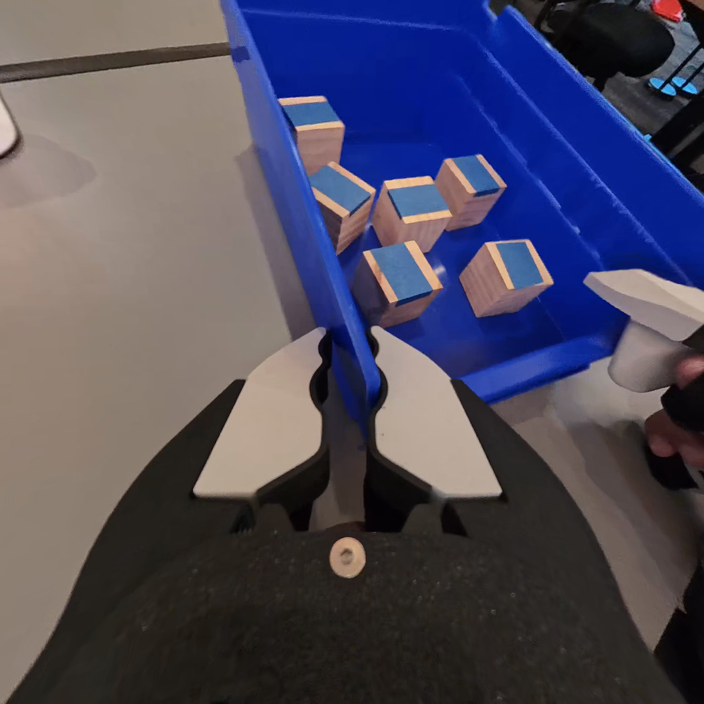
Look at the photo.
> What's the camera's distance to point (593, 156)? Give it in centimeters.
19.6
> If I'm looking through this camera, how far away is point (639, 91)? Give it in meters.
2.203
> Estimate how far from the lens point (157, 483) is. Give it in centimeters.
6.4
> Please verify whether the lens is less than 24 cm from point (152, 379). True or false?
true
